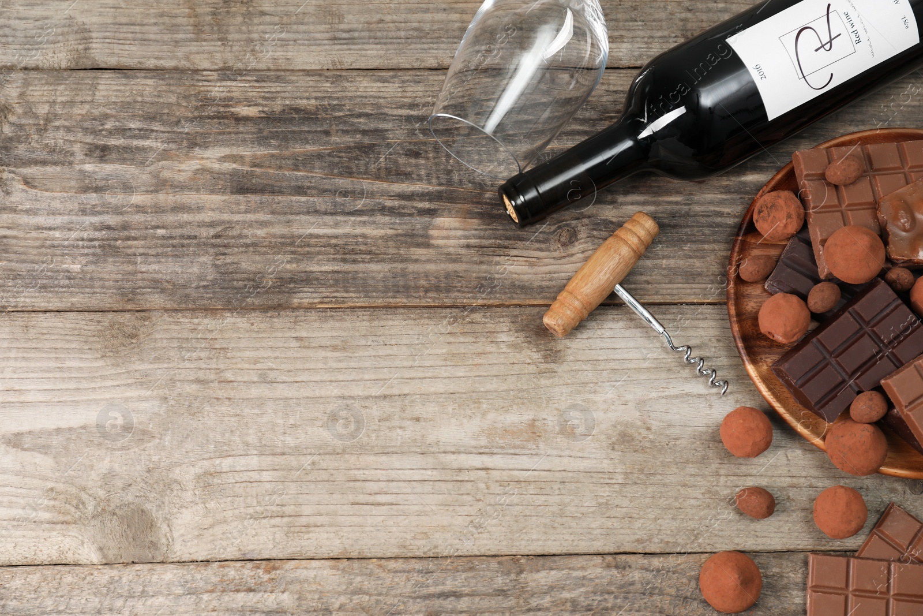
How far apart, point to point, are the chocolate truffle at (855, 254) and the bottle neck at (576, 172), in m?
0.180 m

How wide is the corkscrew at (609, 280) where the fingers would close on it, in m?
0.096 m

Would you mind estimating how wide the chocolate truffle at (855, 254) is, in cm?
3.8 cm

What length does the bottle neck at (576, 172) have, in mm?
97 mm

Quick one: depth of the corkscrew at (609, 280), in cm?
55.6 cm

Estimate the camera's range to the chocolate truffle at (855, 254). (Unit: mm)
516 mm

